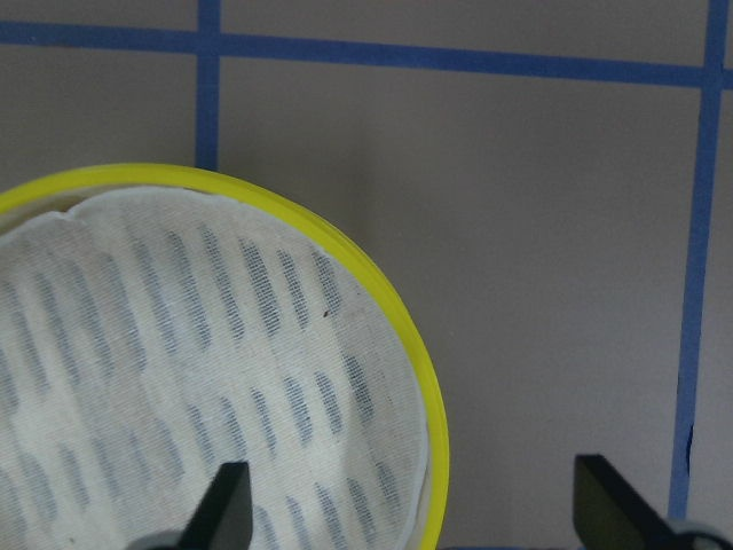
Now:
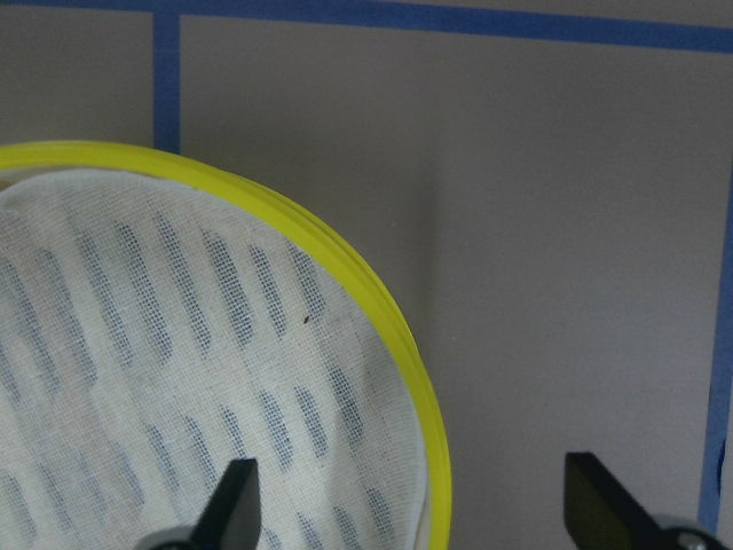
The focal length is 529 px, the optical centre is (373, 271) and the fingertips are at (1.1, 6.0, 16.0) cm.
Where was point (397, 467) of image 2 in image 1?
[402, 442]
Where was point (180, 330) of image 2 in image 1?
[218, 322]
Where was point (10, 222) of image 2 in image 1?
[78, 230]
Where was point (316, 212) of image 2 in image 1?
[333, 222]
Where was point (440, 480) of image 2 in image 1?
[439, 451]
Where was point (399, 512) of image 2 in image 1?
[404, 482]
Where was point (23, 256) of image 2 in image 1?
[87, 259]
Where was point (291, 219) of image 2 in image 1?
[316, 225]
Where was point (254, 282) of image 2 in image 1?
[282, 281]
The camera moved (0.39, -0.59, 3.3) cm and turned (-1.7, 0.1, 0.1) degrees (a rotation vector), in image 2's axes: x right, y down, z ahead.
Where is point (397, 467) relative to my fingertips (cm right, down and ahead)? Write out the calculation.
Match in image 1: (402, 442)
Lens distortion: small
Without the rotation = (402, 442) rotated by (1.7, -0.1, -0.1) degrees = (401, 425)
Shift in y = 425 − 467 = -42 px
Pixels from centre = 425 − 271 = 154 px
Depth = (focal length × move down − pixels from centre × move ahead) / shift = (529 × (-0.59) − 154 × 3.3) / (-42) = (-312.11 − 508.2) / (-42) = -820.31 / (-42) = 19.5 cm
Right of the camera = (x − centre x) × depth / focal length = (397 − 373) × 19.5 / 529 = 0.9 cm
Down from the camera = (y − centre y) × depth / focal length = (467 − 271) × 19.5 / 529 = 7.2 cm
From the fingertips = (right, down, depth) − fingertips = (0.9, 7.2, 19.5) − (1.1, 6.0, 16.0) = (-0.2, 1.2, 3.5) cm
Between the fingers? no
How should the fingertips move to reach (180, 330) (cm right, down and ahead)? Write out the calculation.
Match in image 1: (218, 322)
Lens distortion: small
Without the rotation = (218, 322) rotated by (1.7, -0.1, -0.1) degrees = (217, 306)
Shift in x = 217 − 180 = 37 px
Pixels from centre = 217 − 373 = -156 px
Depth = (focal length × move right − pixels from centre × move ahead) / shift = (529 × 0.39 − (-156) × 3.3) / 37 = (206.31 − (-514.8)) / 37 = 721.11 / 37 = 19.5 cm
Right of the camera = (x − centre x) × depth / focal length = (180 − 373) × 19.5 / 529 = -7.1 cm
Down from the camera = (y − centre y) × depth / focal length = (330 − 271) × 19.5 / 529 = 2.2 cm
From the fingertips = (right, down, depth) − fingertips = (-7.1, 2.2, 19.5) − (1.1, 6.0, 16.0) = (-8.2, -3.8, 3.5) cm
Between the fingers? no
